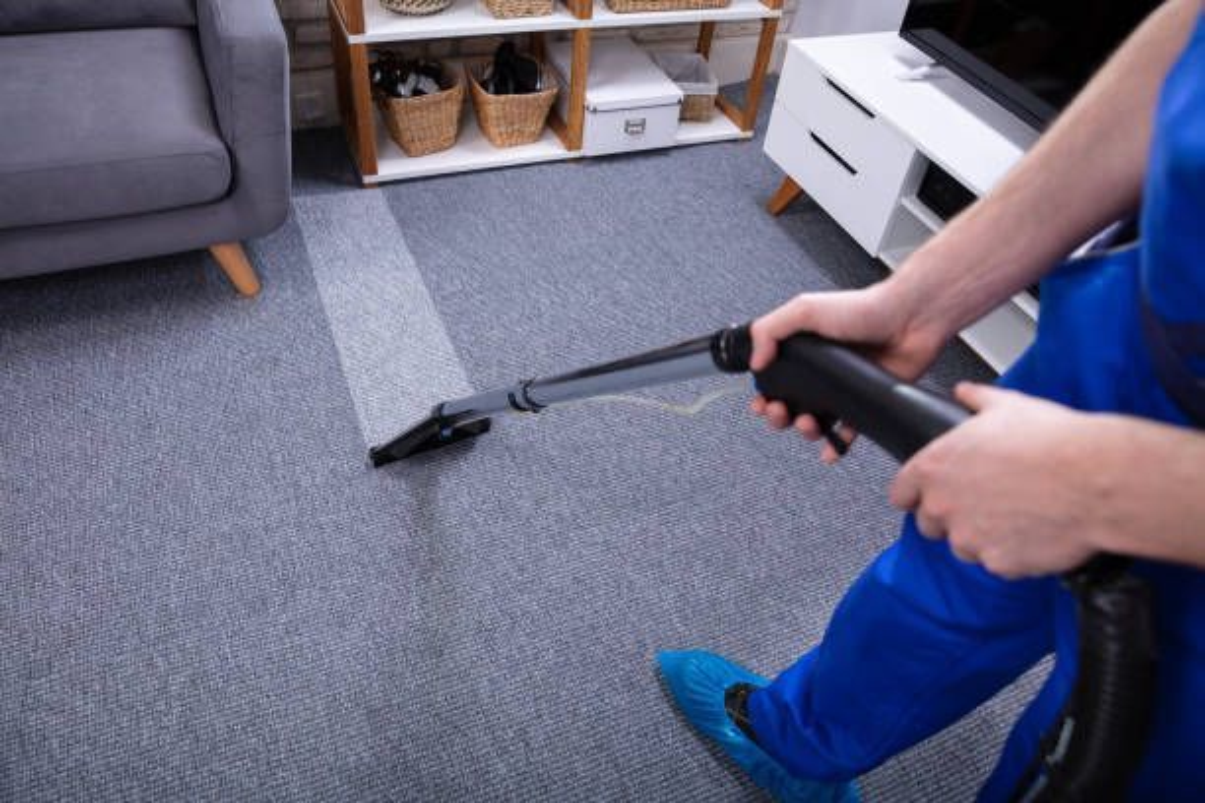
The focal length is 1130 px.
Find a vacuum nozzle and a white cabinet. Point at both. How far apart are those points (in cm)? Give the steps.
Vacuum nozzle: at (426, 437), depth ≈ 217.5 cm
White cabinet: at (892, 148), depth ≈ 252.8 cm
Difference in the image plane ≈ 117.7 cm
Depth difference = 252.8 − 217.5 = 35.3 cm
Distance = √(difference in the image plane² + depth difference²) = √(117.7² + 35.3²) = 122.9 cm
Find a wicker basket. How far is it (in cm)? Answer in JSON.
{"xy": [510, 109], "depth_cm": 289.0}
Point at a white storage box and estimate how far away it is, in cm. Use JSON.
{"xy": [621, 97], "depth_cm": 292.6}
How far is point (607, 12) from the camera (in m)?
2.872
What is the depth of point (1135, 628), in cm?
120.4
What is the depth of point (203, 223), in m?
2.339
